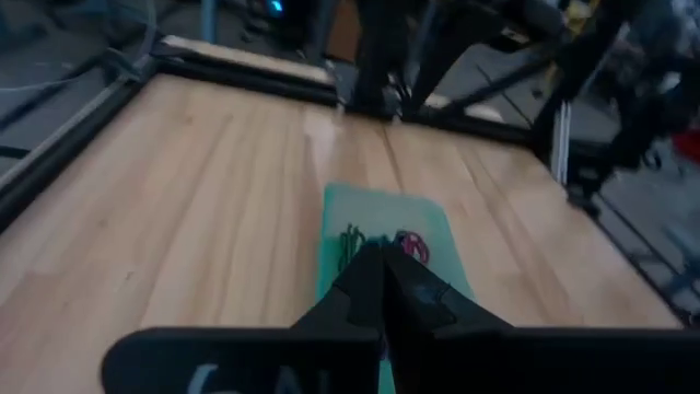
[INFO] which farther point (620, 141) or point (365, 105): point (620, 141)
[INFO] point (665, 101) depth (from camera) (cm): 67.6
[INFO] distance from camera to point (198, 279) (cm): 31.3
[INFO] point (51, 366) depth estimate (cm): 23.5
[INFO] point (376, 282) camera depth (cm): 7.7
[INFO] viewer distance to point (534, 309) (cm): 38.9
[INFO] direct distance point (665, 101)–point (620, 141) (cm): 11.2
